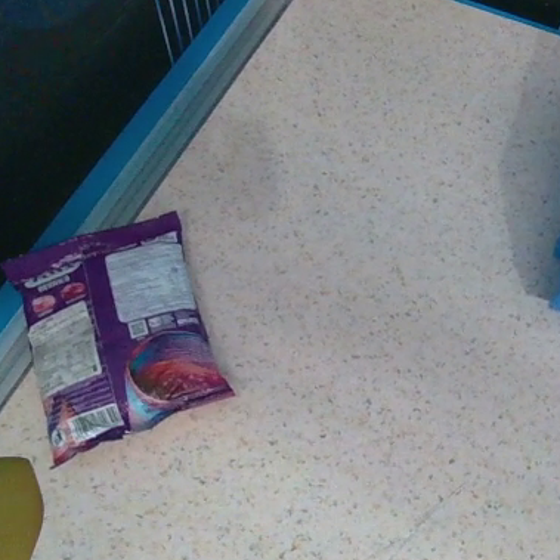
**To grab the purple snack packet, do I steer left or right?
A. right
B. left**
B

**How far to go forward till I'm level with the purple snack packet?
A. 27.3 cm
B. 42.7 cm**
A

